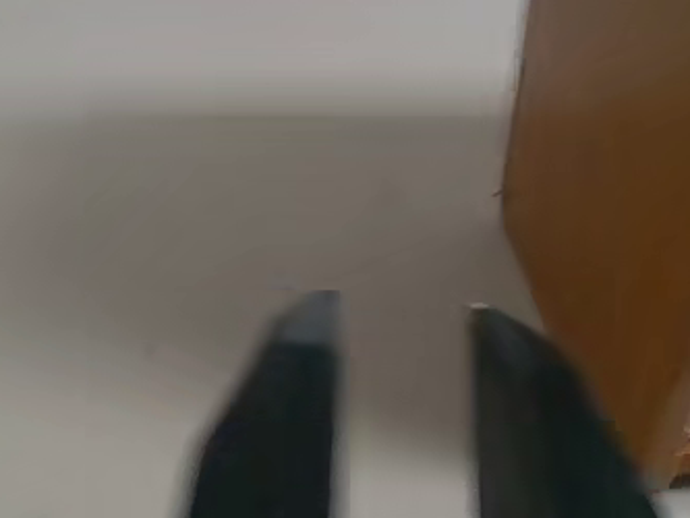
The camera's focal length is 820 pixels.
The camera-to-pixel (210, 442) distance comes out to 8 centimeters.
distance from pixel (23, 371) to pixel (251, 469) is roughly 19 centimeters
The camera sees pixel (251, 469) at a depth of 7 centimeters.
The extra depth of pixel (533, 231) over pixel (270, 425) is 19 centimeters.
